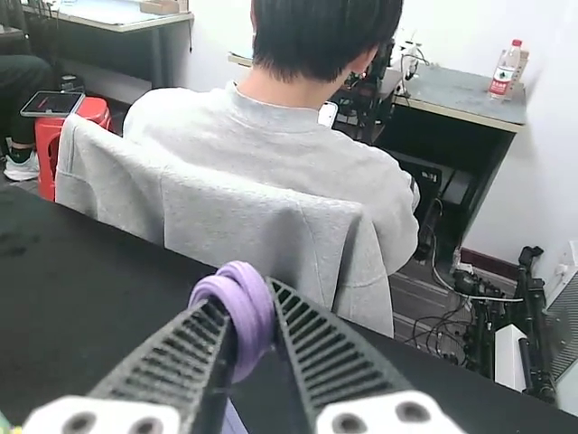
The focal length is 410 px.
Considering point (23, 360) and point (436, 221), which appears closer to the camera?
point (23, 360)

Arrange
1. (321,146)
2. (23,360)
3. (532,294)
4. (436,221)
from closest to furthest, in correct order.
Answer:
1. (23,360)
2. (321,146)
3. (532,294)
4. (436,221)

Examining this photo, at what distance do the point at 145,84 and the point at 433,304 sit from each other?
6.049 feet

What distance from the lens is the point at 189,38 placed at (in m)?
2.047

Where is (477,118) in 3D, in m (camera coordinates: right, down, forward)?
(0.669, -0.321, 1.409)

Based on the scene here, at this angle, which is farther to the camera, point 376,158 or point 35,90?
point 35,90

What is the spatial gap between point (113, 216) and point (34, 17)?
1917mm

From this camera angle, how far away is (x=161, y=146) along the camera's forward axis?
0.583 meters

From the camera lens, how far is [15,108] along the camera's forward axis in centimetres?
190.1

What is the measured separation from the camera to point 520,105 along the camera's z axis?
1510 millimetres

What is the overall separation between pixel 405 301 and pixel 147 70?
175.2 cm

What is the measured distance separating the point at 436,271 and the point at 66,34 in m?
2.319

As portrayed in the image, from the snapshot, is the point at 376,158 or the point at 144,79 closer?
the point at 376,158

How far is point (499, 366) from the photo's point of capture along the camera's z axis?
1.241 metres

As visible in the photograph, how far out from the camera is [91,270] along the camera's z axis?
57.3 centimetres

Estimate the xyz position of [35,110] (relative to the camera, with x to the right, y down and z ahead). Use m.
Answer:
(-1.058, -0.435, 1.754)

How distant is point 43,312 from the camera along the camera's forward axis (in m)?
0.509

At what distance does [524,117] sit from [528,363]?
2.643 feet

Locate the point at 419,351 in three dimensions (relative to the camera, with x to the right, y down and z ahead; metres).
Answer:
(0.170, 0.173, 0.510)

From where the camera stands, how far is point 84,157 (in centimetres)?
60.4

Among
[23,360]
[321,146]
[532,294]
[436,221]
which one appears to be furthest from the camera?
[436,221]

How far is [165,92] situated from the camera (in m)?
0.623

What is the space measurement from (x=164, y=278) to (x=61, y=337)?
143mm
